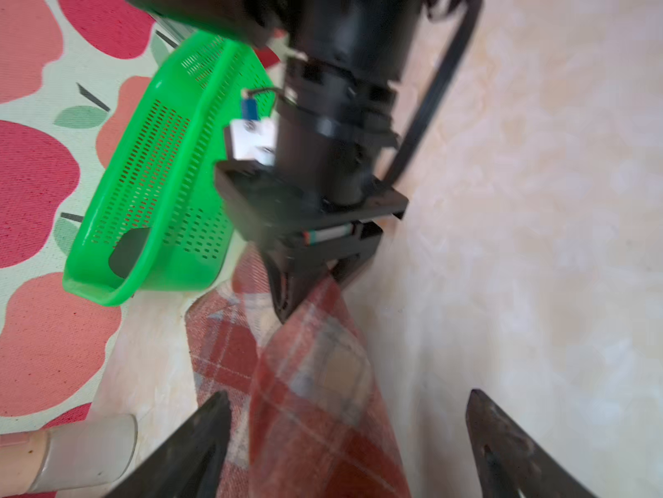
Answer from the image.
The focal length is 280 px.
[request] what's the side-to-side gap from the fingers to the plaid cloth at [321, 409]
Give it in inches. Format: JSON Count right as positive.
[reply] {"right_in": -0.6}
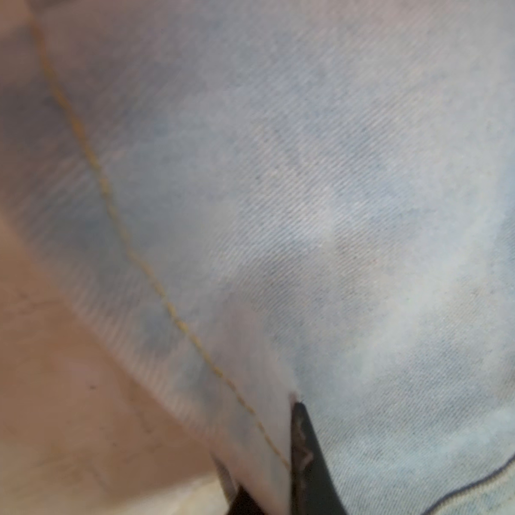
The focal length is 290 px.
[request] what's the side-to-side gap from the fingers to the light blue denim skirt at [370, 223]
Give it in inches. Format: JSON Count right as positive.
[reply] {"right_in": 0.9}
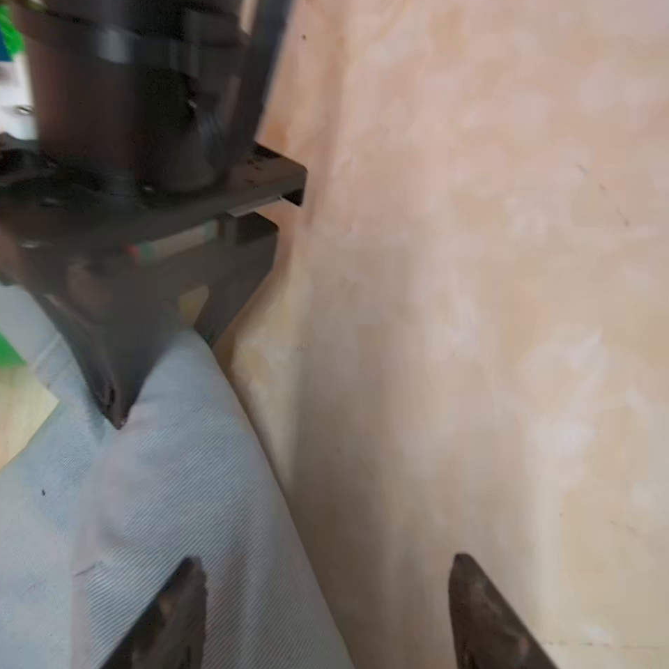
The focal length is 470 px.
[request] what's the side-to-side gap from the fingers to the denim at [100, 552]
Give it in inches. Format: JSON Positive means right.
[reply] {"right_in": -2.6}
